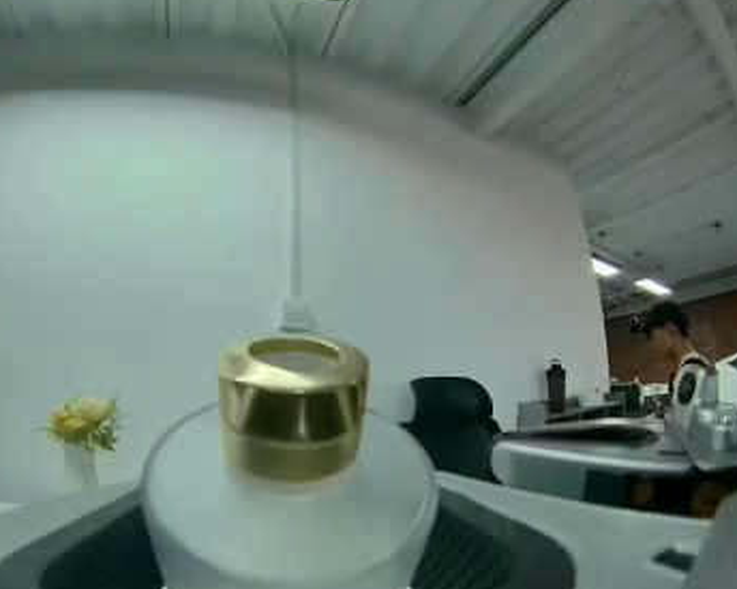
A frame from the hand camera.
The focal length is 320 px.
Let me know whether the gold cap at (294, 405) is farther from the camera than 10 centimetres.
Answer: No.
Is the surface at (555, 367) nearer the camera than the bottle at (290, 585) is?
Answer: No.
